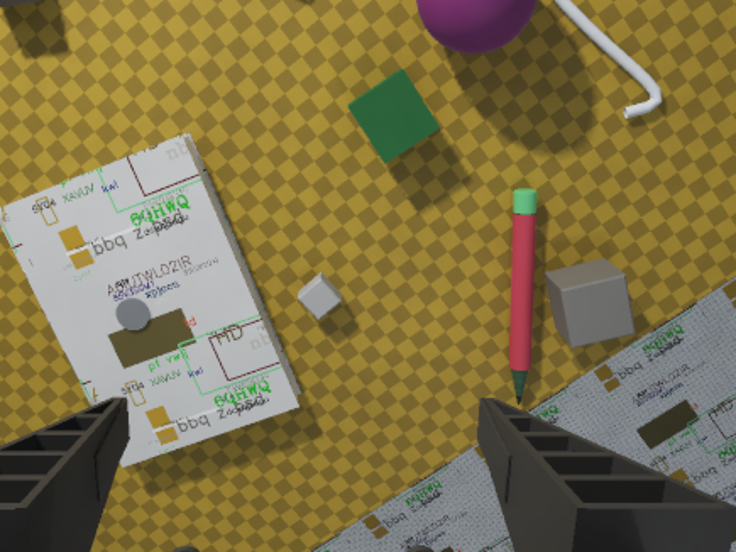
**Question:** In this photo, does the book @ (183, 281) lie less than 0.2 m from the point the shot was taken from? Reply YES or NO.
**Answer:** NO

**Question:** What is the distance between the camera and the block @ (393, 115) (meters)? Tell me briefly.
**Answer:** The block @ (393, 115) lies at roughly 0.424 m from the camera.

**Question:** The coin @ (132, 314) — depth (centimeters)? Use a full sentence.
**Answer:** Along the camera's viewing axis, the coin @ (132, 314) is 45.9 cm out.

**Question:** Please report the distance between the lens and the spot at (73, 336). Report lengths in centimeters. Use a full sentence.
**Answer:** Seen from the camera, the spot at (73, 336) lies at a depth of 46.5 cm.

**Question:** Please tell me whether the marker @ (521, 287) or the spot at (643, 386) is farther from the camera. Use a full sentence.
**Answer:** Of the marker @ (521, 287) and the spot at (643, 386), the more remote from the camera is the spot at (643, 386).

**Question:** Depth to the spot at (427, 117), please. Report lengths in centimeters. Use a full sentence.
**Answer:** From the lens, the spot at (427, 117) is about 42.5 cm away.

